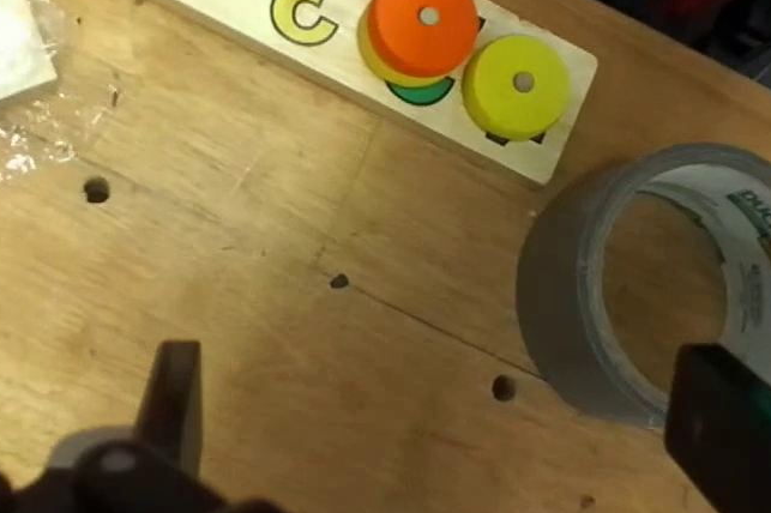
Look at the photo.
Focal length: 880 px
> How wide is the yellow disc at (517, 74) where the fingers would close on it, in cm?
About 3.6 centimetres.
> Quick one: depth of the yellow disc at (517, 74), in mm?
Its depth is about 304 millimetres.
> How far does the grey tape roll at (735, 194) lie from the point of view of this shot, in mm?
I'd estimate 298 millimetres.
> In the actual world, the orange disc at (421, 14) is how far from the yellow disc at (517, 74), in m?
About 0.041 metres.
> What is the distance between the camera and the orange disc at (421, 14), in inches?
About 11.5 inches.
